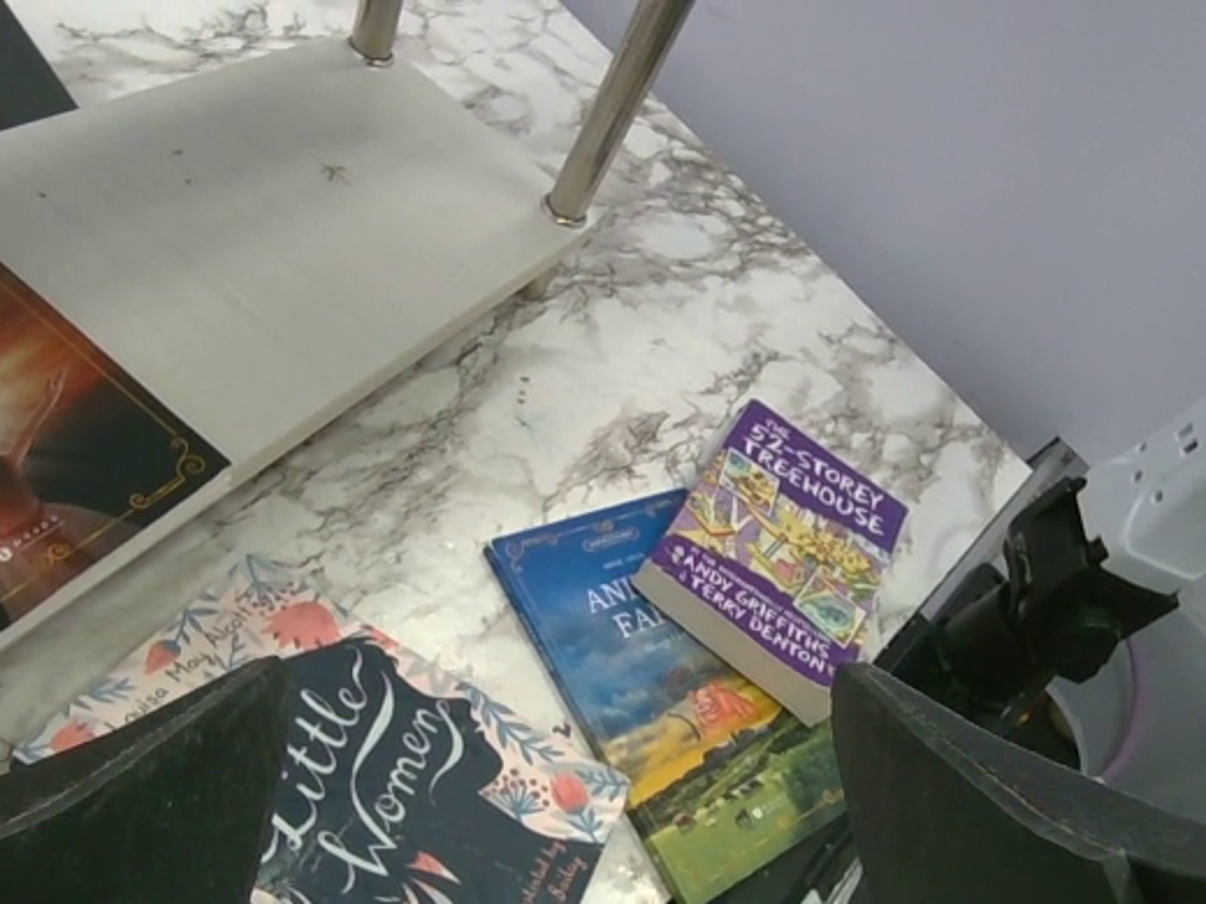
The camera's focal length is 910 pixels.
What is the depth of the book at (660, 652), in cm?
48.3
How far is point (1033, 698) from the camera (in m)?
0.601
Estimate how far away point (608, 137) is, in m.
0.517
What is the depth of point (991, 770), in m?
0.096
